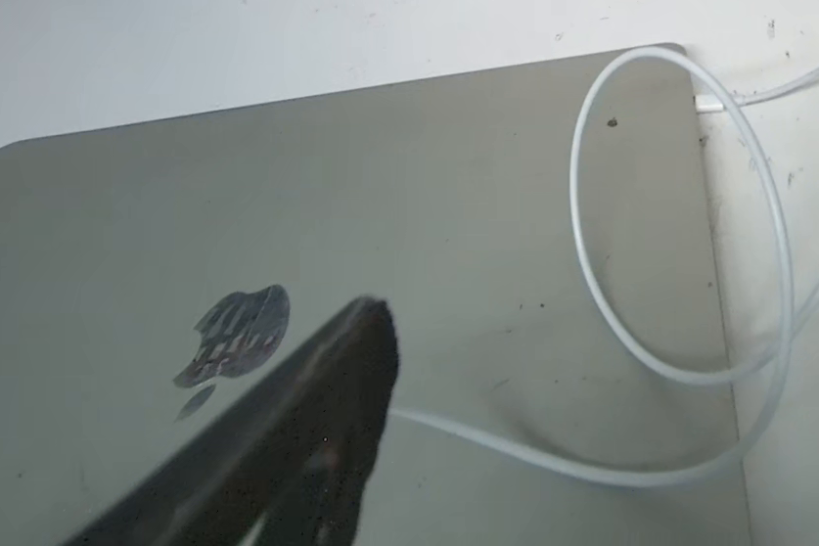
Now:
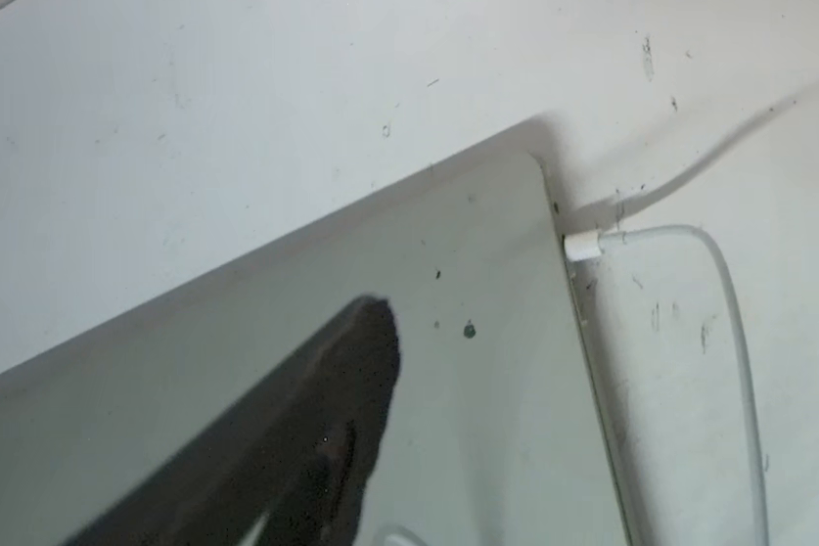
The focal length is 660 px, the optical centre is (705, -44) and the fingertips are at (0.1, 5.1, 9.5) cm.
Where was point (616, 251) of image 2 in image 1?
[729, 116]
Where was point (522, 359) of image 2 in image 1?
[647, 150]
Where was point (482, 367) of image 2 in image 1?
[616, 148]
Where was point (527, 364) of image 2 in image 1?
[651, 154]
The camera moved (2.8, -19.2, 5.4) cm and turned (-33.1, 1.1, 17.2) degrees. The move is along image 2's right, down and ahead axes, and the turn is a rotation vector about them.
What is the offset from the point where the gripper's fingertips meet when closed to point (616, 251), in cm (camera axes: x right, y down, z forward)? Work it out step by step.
In image 1: (729, 116)
Lens distortion: small
Corrected for the turn = (729, 116) rotated by (33.1, -1.1, -17.2) degrees = (705, -284)
Parallax in y = -284 - 251 = -535 px
Pixels from centre = -284 - (-44) = -240 px
Depth = (focal length * move down - pixels from centre * move ahead) / parallax = (660 * (-19.2) - (-240) * 5.4) / (-535) = (-12672 - (-1296)) / (-535) = -11376 / (-535) = 21.3 cm
Right of the camera ≈ -2.9 cm
Down from the camera ≈ 8.9 cm
Offset = (right, down, depth) - fingertips = (-2.9, 8.9, 21.3) - (0.1, 5.1, 9.5) = (-3.0, 3.8, 11.8) cm
Between the fingers? no
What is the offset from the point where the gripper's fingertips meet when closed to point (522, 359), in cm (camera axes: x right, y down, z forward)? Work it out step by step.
In image 1: (647, 150)
Lens distortion: small
Corrected for the turn = (647, 150) rotated by (33.1, -1.1, -17.2) degrees = (636, -226)
Parallax in y = -226 - 359 = -585 px
Pixels from centre = -226 - (-44) = -182 px
Depth = (focal length * move down - pixels from centre * move ahead) / parallax = (660 * (-19.2) - (-182) * 5.4) / (-585) = (-12672 - (-982.8)) / (-585) = -11689.2 / (-585) = 20.0 cm
Right of the camera ≈ -5.6 cm
Down from the camera ≈ 11.4 cm
Offset = (right, down, depth) - fingertips = (-5.6, 11.4, 20.0) - (0.1, 5.1, 9.5) = (-5.7, 6.3, 10.5) cm
Between the fingers? no
